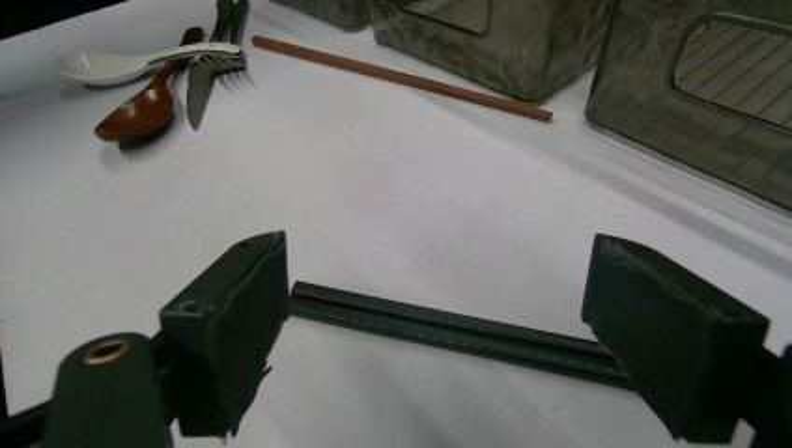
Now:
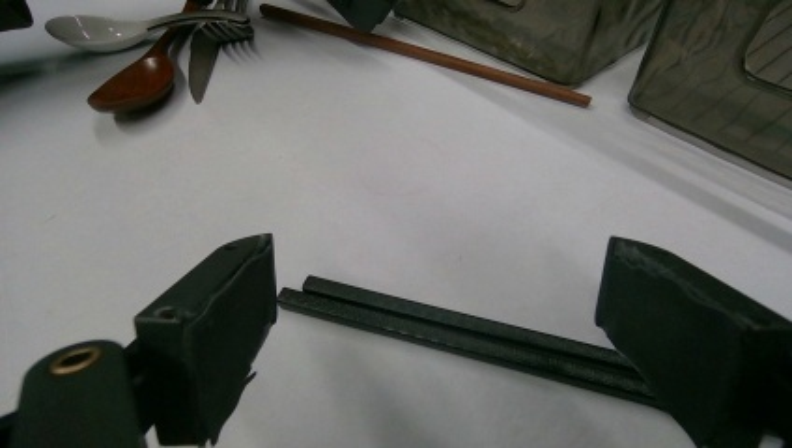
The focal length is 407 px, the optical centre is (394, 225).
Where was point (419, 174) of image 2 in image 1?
[398, 188]
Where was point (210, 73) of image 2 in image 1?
[206, 101]
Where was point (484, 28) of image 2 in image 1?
[456, 53]
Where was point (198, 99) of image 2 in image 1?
[196, 126]
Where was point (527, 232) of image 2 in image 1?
[494, 236]
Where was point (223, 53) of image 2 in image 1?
[218, 82]
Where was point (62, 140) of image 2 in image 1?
[71, 168]
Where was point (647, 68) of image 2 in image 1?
[598, 86]
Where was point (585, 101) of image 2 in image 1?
[547, 116]
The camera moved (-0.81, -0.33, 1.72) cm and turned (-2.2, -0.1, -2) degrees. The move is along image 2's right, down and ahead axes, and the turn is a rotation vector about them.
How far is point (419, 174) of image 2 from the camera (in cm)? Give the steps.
In image 1: (398, 188)
Lens distortion: small
With the camera's turn undone = (398, 188) rotated by (2.2, 0.1, 2) degrees = (400, 172)
Disparity in x = 400 - 419 = -19 px
Pixels from centre = 400 - 394 = 6 px
Depth = (focal length · move right - pixels from centre · move ahead) / disparity = (407 · (-0.81) - 6 · 1.72) / (-19) = (-329.67 - 10.32) / (-19) = -339.99 / (-19) = 17.9 cm
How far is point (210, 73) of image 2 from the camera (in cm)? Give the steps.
In image 1: (206, 101)
Lens distortion: small
With the camera's turn undone = (206, 101) rotated by (2.2, 0.1, 2) degrees = (209, 77)
Disparity in y = 77 - 73 = 4 px, too small to triangulate
Estimated depth ≈ 25.8 cm
